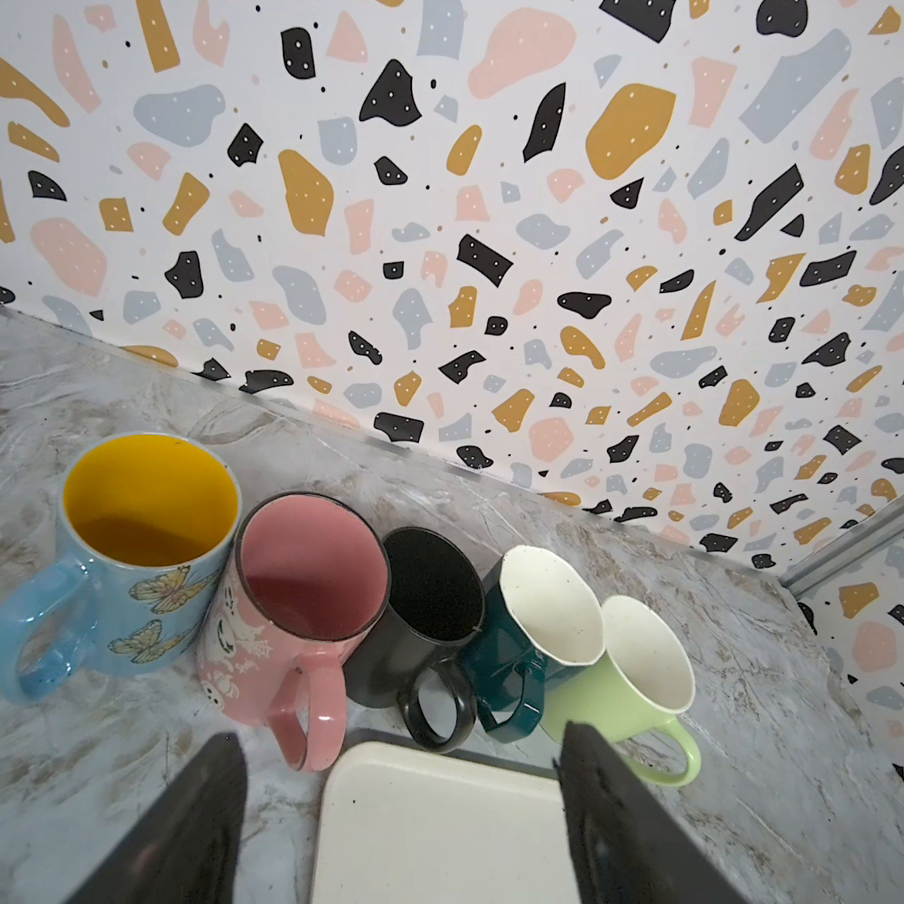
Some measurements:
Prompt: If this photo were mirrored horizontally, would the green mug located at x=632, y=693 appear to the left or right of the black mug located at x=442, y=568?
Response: left

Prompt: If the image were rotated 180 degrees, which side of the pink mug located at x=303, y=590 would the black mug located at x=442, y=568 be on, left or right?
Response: left

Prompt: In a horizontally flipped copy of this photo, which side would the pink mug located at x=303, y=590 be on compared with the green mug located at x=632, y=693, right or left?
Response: right

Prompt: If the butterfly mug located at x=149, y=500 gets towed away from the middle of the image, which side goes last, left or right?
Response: right

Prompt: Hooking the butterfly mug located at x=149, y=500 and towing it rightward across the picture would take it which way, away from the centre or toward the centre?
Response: toward the centre

